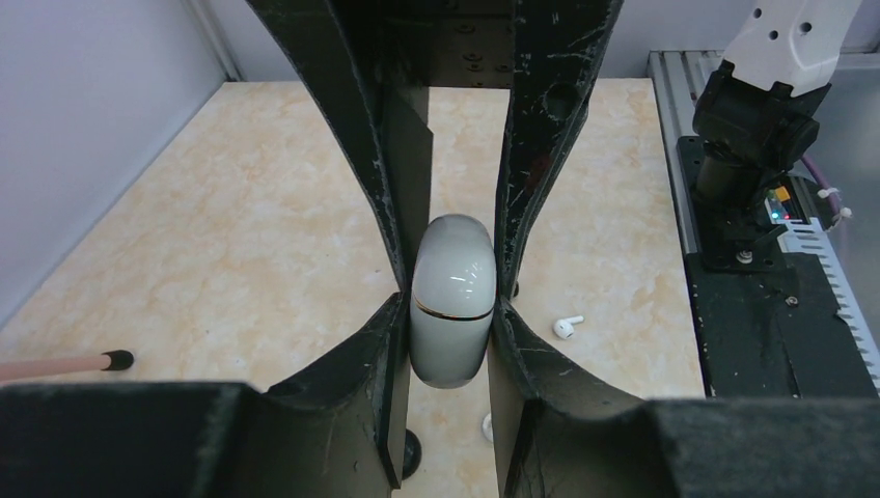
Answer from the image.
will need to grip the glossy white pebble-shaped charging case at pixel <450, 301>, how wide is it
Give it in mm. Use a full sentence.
A grasp on the glossy white pebble-shaped charging case at pixel <450, 301> requires a jaw opening of about 21 mm.

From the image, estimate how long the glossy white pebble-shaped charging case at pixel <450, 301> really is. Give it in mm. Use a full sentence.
The actual length of the glossy white pebble-shaped charging case at pixel <450, 301> is close to 48 mm.

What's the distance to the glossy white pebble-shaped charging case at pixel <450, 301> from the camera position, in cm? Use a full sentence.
From the viewpoint of this photo, the glossy white pebble-shaped charging case at pixel <450, 301> is 11.0 cm away.

